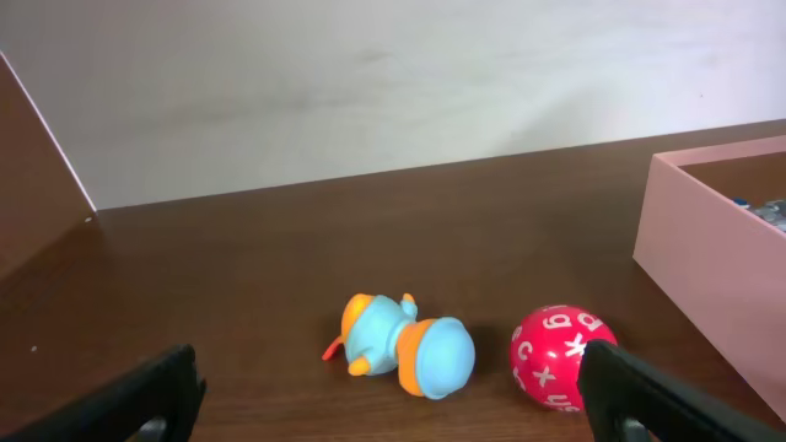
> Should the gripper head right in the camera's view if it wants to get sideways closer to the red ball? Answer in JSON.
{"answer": "yes"}
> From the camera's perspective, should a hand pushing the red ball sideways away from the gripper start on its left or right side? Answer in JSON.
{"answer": "left"}
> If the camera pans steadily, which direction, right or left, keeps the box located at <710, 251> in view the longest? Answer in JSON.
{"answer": "right"}
